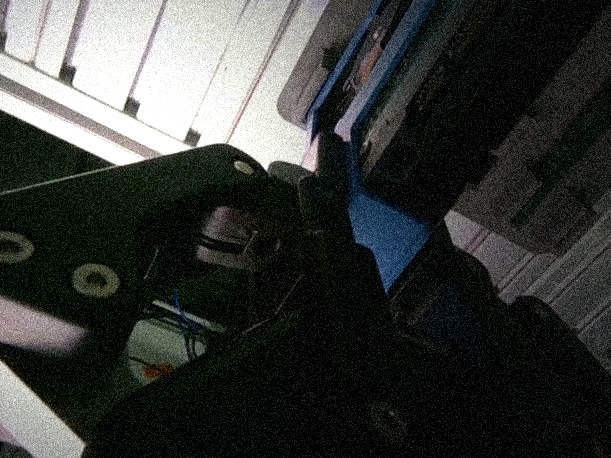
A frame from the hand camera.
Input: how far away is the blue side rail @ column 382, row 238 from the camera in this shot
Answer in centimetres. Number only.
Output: 13.3
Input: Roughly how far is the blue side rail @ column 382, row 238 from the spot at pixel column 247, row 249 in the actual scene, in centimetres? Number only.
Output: 4.1
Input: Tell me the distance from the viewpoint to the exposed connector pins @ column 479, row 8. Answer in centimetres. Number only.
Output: 10.8
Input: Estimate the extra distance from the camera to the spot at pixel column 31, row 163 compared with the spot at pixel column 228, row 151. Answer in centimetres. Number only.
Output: 112.1
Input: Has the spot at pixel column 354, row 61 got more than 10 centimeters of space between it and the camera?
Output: Yes
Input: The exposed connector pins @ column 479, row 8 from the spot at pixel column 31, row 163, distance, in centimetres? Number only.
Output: 134.1
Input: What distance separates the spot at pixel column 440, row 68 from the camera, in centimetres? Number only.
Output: 11.5
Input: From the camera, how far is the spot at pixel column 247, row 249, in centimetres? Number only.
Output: 10.9
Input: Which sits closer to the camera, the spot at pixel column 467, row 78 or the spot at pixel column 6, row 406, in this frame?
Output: spot at pixel column 6, row 406
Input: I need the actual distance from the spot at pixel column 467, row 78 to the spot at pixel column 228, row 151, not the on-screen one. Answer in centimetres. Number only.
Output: 5.9
